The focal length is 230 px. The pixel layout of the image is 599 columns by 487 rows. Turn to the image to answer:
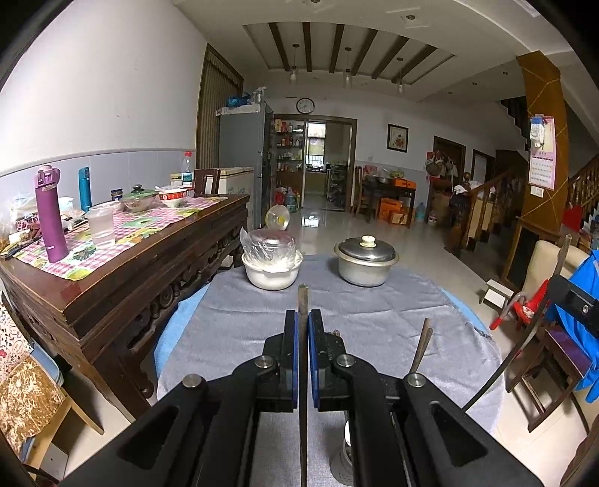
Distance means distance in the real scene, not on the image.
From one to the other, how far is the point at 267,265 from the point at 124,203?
622 millimetres

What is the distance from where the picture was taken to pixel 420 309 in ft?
1.965

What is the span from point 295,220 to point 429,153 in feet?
11.350

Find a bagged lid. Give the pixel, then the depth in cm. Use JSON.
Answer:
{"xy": [272, 243], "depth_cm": 62.8}

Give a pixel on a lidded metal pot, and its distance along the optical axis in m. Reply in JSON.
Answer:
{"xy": [366, 262], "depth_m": 0.671}

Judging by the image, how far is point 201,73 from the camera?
188.8 cm

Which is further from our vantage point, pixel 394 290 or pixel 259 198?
pixel 259 198

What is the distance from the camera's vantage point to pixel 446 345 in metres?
0.455

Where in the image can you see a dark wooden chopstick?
[302,300]

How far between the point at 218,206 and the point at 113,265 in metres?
0.519

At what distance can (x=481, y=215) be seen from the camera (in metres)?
2.558

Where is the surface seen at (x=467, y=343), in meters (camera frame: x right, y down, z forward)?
(0.440, 0.226, 0.449)

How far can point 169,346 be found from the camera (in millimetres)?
415

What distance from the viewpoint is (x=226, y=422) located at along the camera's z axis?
51 millimetres

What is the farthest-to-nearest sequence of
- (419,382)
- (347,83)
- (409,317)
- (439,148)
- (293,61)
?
(439,148)
(293,61)
(347,83)
(409,317)
(419,382)

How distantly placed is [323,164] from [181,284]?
15.868 ft

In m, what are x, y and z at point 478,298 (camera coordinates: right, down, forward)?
(1.776, 0.408, 1.737)

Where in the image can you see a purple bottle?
(51, 214)

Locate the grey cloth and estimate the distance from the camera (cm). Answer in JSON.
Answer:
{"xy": [374, 318], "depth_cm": 56.5}

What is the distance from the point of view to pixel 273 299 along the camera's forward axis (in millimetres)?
634

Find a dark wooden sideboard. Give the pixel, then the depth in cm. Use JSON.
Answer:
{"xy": [131, 277], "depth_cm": 36.0}

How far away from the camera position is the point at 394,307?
0.615 meters

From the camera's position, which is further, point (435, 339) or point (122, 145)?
point (122, 145)
